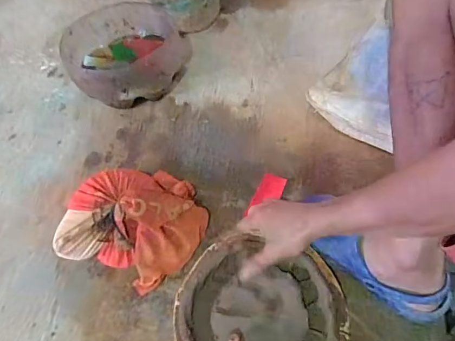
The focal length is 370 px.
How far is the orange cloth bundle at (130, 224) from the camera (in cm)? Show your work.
Opposite edges: (72, 194), (194, 253)
Actual span ≈ 22.5 cm
Span in pixels = sqrt((194 - 72)^2 + (253 - 194)^2) = 136 px
Distance from the camera = focal length * actual span / span in pixels = 370 * 22.5 / 136 = 61.2 cm
